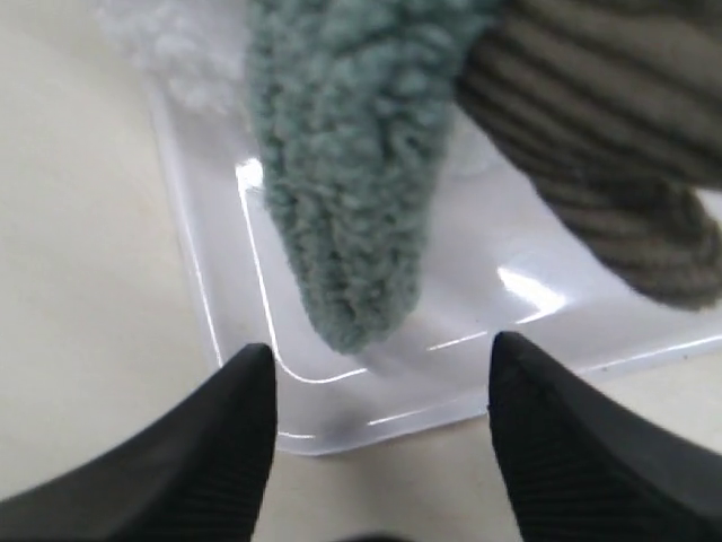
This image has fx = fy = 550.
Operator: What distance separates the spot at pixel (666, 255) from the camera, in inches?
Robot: Approximately 2.5 inches.
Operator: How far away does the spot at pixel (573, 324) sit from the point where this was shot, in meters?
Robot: Approximately 0.163 meters.
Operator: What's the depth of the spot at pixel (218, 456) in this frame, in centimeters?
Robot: Approximately 8.0 centimeters.
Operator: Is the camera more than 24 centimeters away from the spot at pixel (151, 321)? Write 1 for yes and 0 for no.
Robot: 0
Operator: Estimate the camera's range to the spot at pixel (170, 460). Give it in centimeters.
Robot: Approximately 7.1 centimeters.
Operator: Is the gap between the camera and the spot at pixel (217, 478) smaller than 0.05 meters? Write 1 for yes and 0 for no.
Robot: 0
